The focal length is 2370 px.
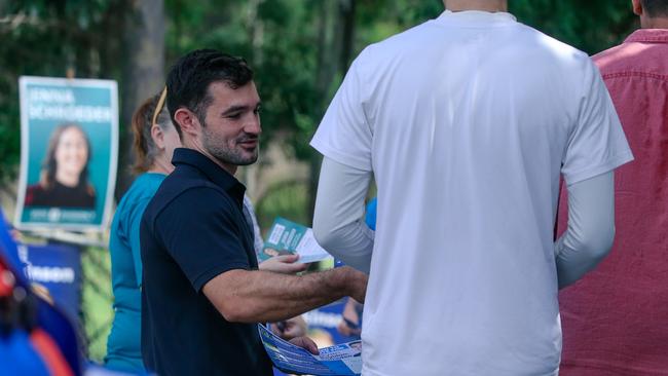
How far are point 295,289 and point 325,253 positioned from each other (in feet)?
3.05

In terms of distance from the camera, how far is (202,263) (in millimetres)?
5801

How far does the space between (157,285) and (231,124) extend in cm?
66

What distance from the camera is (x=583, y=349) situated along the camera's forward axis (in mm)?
6168

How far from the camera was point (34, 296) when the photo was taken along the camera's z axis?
10.3 feet

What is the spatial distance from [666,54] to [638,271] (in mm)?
572

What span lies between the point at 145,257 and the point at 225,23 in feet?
124

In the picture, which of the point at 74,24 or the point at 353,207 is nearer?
the point at 353,207

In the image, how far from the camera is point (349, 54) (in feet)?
86.5

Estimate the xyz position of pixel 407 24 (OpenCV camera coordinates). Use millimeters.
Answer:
(739, -1649, 23891)

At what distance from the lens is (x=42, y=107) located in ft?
53.8

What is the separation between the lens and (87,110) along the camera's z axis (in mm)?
16469

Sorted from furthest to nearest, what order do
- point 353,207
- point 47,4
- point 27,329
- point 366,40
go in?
point 366,40, point 47,4, point 353,207, point 27,329

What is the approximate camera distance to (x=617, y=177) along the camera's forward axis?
613 centimetres

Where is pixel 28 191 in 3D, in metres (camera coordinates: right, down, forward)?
(-2.08, 0.02, 16.17)

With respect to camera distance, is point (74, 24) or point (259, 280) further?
point (74, 24)

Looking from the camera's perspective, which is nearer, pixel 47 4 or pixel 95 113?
pixel 95 113

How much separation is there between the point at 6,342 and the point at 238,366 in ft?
10.3

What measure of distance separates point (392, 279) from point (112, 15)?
14.7 m

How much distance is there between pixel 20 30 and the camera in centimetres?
2195

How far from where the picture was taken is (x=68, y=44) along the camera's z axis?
21609 millimetres

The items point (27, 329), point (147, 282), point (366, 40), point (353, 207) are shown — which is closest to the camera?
point (27, 329)

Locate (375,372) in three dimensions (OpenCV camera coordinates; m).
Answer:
(0.09, 0.41, 5.31)
